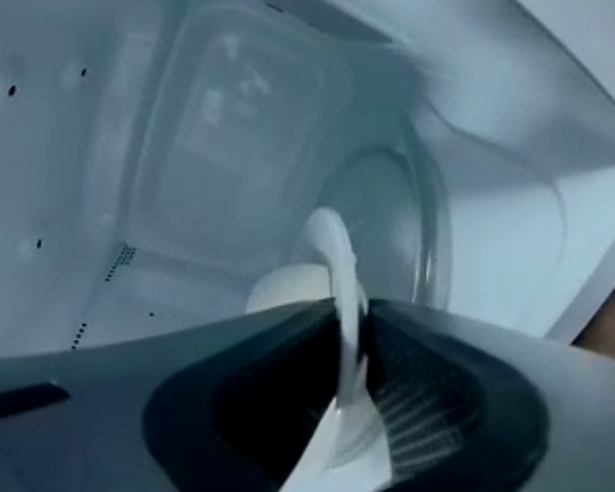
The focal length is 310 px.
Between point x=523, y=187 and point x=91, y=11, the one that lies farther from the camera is point x=91, y=11.
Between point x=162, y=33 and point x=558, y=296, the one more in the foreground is point x=558, y=296.
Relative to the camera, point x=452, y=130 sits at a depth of 138 mm.
